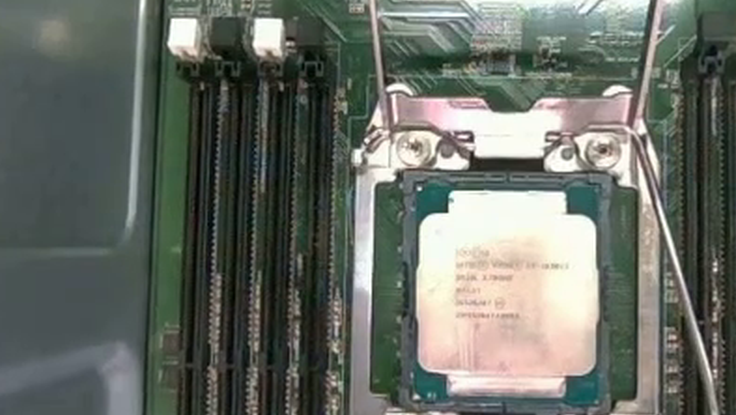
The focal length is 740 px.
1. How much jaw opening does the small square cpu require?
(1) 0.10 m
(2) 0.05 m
2
